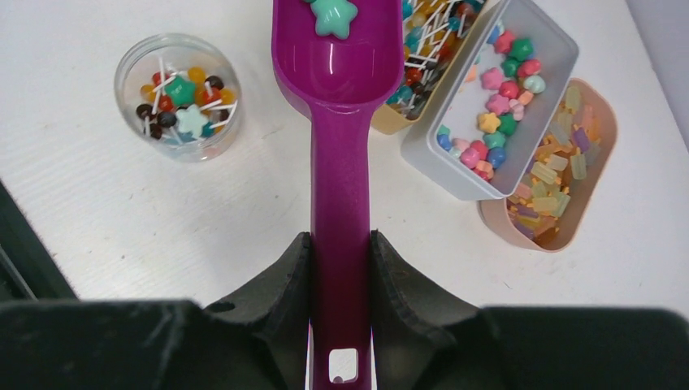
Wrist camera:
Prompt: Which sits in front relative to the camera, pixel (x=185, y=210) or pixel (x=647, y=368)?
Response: Pixel (x=647, y=368) is the nearer one.

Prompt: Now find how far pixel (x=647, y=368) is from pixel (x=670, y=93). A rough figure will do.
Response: approx 24 in

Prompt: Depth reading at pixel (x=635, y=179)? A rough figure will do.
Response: It's 18 in away.

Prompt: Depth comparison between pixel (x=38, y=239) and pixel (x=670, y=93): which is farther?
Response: Pixel (x=670, y=93) is farther.

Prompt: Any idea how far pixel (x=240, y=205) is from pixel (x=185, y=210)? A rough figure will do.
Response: About 2 in.

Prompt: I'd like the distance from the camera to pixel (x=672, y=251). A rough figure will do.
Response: Maybe 18 in.

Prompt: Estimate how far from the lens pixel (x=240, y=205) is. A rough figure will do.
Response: Roughly 12 in from the viewpoint.

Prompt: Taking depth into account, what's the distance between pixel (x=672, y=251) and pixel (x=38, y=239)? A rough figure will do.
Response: Estimated: 28 in.

